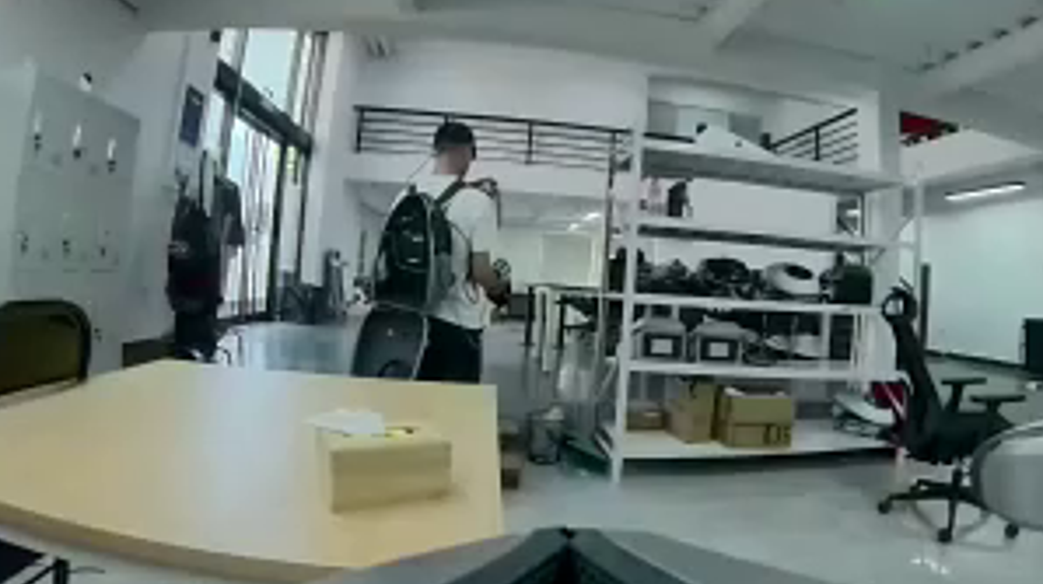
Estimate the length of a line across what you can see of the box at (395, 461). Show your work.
Actual span ≈ 15.6 cm
Edge pixels: (328, 472), (449, 454)
Span in pixels = √((449 - 328)² + (472 - 454)²) = 122 px
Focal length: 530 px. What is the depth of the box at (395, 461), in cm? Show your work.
Distance = focal length × actual span / span in pixels = 530 × 15.6 / 122 = 67.8 cm
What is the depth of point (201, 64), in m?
3.649
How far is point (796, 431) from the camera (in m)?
3.149
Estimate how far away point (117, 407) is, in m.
0.832
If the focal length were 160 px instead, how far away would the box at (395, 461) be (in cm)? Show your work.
Distance = focal length × actual span / span in pixels = 160 × 15.6 / 122 = 20.5 cm
